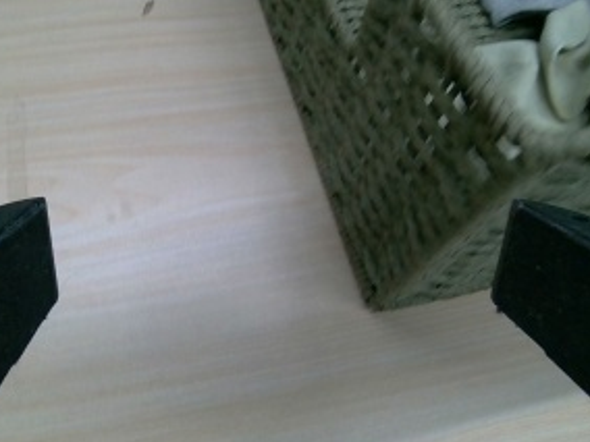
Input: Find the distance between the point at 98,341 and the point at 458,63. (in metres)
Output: 0.169 metres.
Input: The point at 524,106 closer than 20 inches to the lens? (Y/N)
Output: Y.
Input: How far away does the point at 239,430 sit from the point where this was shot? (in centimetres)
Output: 17.9 centimetres.
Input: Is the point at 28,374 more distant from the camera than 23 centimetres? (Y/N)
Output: N.
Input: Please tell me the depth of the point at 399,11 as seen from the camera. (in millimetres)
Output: 146 millimetres.
